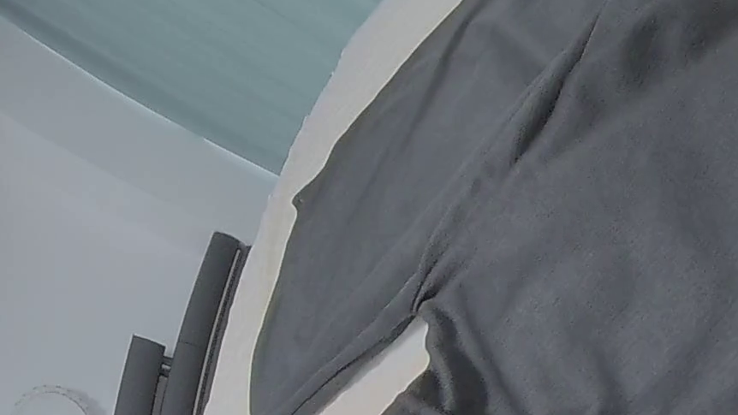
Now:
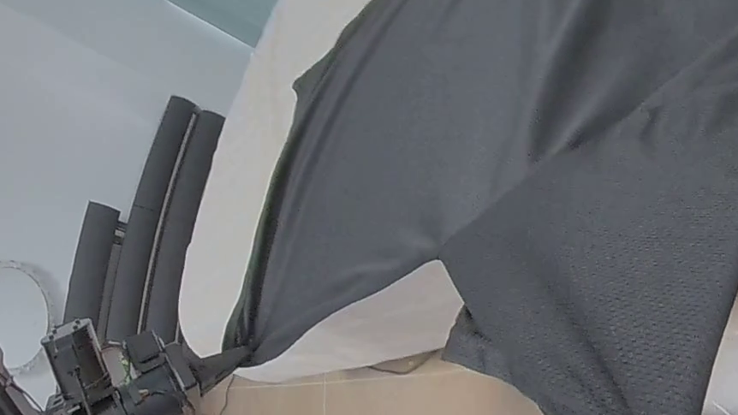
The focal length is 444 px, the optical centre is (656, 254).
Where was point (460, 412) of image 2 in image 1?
out of view
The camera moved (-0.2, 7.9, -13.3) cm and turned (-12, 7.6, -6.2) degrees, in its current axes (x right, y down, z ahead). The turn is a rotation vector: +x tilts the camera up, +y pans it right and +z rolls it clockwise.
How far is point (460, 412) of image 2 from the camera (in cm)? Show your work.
Match in image 1: out of view, so can't triangulate
Depth ≈ 79.6 cm
